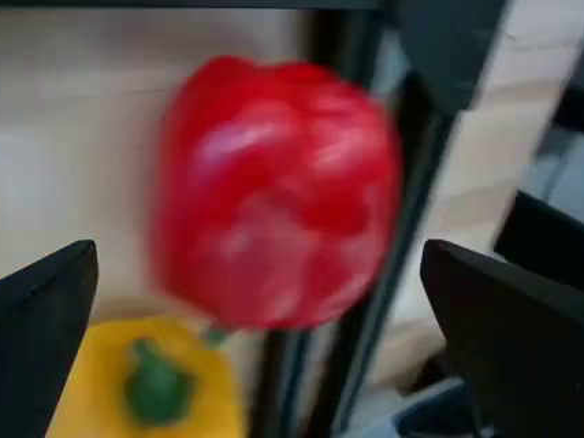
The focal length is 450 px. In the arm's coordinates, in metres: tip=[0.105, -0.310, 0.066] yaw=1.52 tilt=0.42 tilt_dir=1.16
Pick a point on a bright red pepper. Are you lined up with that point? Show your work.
Bright red pepper: at (272, 192)
Where the gripper would land: (245, 232)
Offset right in the picture ≈ 0.007 m
Offset up in the picture ≈ 0.010 m
Picture right, in the arm's axes = (cos(yaw), sin(yaw)) = (cos(1.52), sin(1.52)) = (0.051, 0.999)
Picture up, in the arm's axes = (-sin(yaw), cos(yaw)) = (-0.999, 0.051)
Move = offset right × picture right + offset up × picture up = 0.007 × (0.051, 0.999) + 0.010 × (-0.999, 0.051) = (-0.010, 0.008) m
Goal = tip + move = (0.105, -0.310) + (-0.010, 0.008) = (0.095, -0.302) m
Length of the move = √((-0.010)² + 0.008²) = 0.013 m
Lined up (within 0.02 m)? 0.013 < 0.02, so yes
